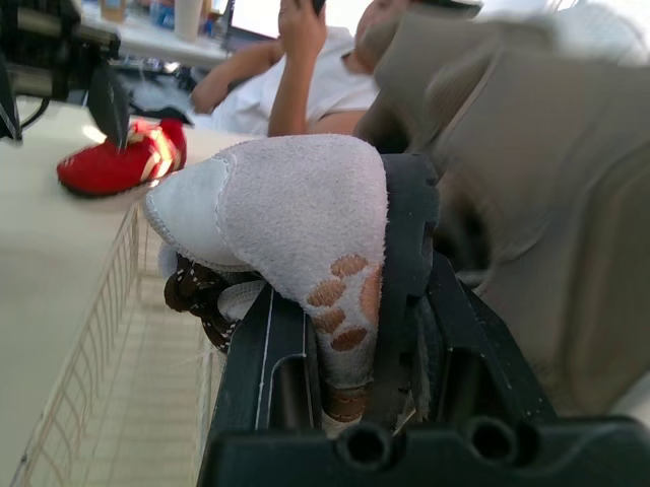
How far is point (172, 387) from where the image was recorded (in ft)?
1.00

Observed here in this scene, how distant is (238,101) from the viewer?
104.2 cm

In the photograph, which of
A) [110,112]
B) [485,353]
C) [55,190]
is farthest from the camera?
[55,190]

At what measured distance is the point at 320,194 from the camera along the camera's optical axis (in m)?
0.07

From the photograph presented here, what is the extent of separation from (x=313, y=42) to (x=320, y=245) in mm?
778

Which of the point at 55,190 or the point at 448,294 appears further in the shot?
the point at 55,190

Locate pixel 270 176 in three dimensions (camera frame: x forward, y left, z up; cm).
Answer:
(6.9, 0.9, 1.2)

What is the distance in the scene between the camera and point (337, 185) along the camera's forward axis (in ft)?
0.22

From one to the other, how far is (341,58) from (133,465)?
0.96m

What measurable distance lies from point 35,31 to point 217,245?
227 millimetres

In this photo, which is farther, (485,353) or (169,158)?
(169,158)

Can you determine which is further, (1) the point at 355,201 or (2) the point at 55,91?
(2) the point at 55,91

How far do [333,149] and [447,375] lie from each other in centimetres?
4.3

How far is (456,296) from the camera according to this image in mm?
71

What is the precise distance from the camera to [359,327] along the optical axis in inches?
2.73

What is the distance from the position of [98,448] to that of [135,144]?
355mm

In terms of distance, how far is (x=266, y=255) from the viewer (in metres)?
0.07

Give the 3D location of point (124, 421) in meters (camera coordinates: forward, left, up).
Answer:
(0.276, 0.139, -0.125)

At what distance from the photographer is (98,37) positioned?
229 millimetres

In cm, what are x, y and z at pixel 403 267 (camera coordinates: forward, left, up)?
(7.0, -1.5, -0.4)

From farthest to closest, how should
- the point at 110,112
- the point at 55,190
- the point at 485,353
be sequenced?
the point at 55,190 → the point at 110,112 → the point at 485,353

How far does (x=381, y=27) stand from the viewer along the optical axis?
0.15 meters

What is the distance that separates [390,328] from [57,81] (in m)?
0.26
